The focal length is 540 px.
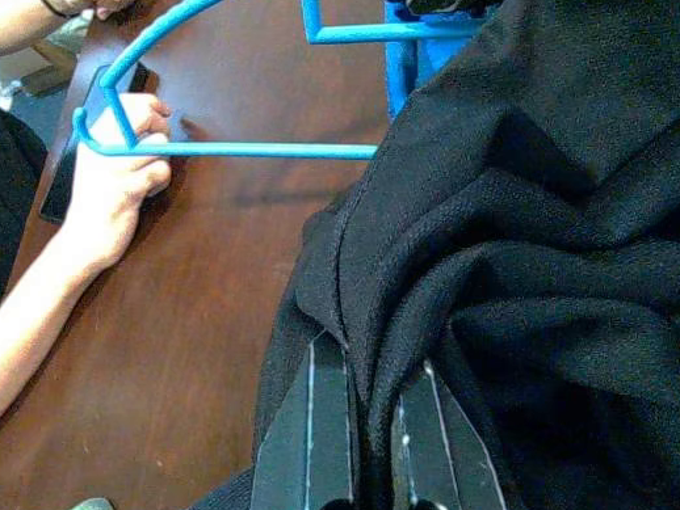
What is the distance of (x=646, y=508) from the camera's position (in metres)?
0.108

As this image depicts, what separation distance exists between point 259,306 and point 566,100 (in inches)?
9.30

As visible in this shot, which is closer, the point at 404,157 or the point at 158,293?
the point at 404,157

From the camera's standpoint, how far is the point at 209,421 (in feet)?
1.040

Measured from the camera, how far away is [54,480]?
1.244 ft

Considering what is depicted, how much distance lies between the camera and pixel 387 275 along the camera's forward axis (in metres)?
0.081

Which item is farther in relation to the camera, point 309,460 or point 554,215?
point 554,215

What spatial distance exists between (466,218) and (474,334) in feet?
0.067

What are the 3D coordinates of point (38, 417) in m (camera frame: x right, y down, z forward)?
(-0.242, 0.131, 0.414)

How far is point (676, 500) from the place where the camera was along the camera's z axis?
0.354 ft

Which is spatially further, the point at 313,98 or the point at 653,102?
the point at 313,98

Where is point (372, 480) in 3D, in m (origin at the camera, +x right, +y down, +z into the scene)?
(0.004, 0.029, 0.069)

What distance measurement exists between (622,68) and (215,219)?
0.964 ft

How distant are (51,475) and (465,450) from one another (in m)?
0.415

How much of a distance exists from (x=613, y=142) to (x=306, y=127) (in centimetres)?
26.0

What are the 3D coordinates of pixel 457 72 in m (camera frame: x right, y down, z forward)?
(0.024, -0.038, 0.114)

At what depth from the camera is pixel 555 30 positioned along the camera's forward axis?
118 mm

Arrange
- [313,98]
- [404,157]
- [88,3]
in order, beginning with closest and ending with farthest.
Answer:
1. [404,157]
2. [313,98]
3. [88,3]

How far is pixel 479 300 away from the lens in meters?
0.095

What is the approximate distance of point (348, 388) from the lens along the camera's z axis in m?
0.074

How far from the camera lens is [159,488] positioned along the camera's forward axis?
32.1cm

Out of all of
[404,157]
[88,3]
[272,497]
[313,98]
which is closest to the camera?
[272,497]

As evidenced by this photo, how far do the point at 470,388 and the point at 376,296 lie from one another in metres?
0.021
